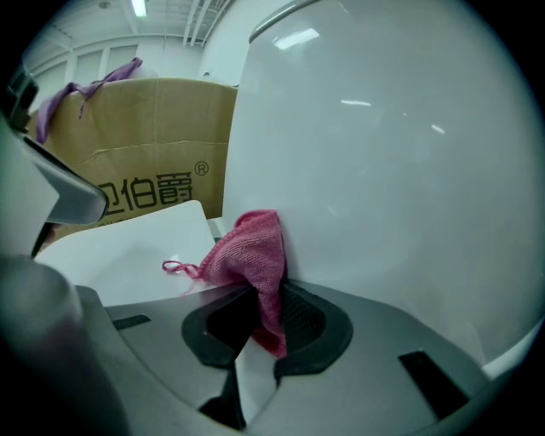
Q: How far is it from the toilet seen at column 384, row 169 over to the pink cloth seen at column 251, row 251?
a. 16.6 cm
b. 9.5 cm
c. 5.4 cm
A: b.
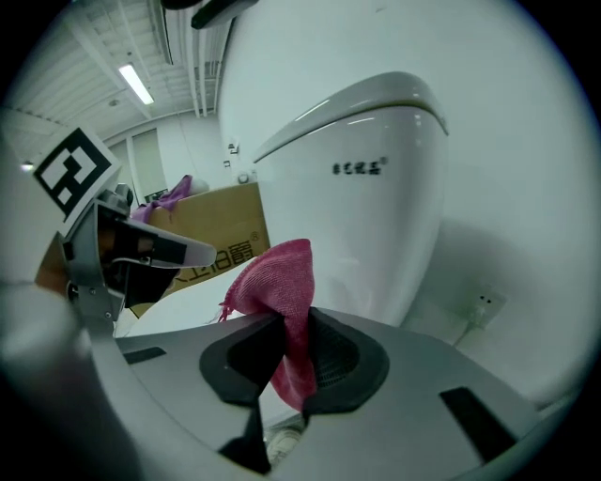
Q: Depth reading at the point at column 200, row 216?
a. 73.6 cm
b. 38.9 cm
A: b.
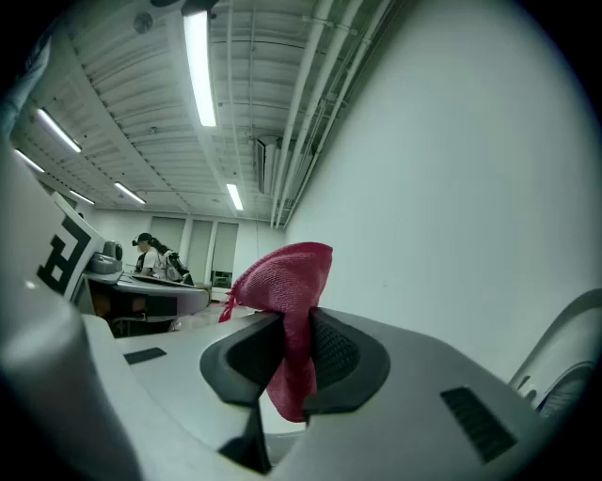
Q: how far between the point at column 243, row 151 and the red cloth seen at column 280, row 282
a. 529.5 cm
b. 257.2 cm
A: b.
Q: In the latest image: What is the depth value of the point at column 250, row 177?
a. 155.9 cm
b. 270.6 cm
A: b.
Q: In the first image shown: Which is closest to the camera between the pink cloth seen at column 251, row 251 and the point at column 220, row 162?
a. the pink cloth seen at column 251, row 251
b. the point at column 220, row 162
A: a.
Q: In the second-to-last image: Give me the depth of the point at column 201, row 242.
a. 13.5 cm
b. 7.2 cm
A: a.
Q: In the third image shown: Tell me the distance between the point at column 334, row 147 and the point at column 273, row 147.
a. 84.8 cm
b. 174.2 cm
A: a.
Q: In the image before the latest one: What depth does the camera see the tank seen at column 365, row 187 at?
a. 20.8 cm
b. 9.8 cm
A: b.
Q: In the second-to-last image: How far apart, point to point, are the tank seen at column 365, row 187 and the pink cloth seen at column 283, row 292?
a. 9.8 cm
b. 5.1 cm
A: a.
